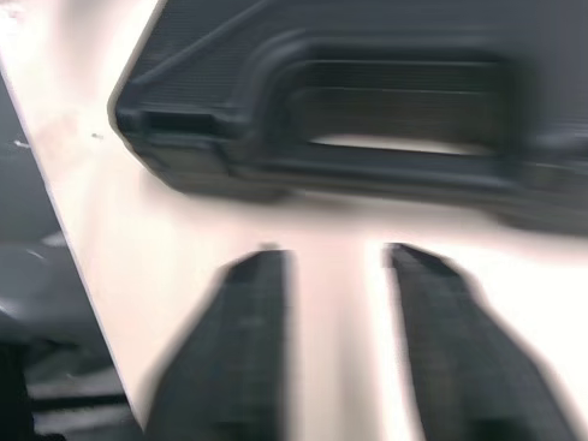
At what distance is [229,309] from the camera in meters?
0.07

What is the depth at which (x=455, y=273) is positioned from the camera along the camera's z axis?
0.260ft

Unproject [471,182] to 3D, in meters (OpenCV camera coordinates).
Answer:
(0.060, -0.013, 0.158)

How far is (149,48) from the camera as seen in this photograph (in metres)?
0.20

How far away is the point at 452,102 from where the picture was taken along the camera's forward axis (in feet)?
0.57

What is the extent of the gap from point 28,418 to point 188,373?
0.37 metres

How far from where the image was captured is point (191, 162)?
0.20 meters

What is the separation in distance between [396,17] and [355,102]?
0.04 m

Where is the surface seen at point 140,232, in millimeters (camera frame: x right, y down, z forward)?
(-74, 6, 230)

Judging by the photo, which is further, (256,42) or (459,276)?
(256,42)

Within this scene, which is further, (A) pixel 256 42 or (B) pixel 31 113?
(B) pixel 31 113

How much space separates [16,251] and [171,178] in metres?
0.28

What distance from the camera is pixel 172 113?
0.596ft

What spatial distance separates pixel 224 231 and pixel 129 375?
0.237 feet

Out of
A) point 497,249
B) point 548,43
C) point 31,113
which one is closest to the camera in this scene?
point 548,43

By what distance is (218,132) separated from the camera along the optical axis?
178mm

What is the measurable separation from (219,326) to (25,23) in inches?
14.20

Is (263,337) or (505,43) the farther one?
(505,43)

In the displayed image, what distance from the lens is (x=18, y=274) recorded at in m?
0.40

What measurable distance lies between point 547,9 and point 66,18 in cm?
30.7

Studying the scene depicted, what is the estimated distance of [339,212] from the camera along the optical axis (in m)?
0.20

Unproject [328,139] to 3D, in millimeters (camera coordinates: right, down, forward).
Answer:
(16, -36, 211)

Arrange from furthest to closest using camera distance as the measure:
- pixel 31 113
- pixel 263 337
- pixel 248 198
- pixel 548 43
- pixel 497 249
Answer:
1. pixel 31 113
2. pixel 248 198
3. pixel 497 249
4. pixel 548 43
5. pixel 263 337
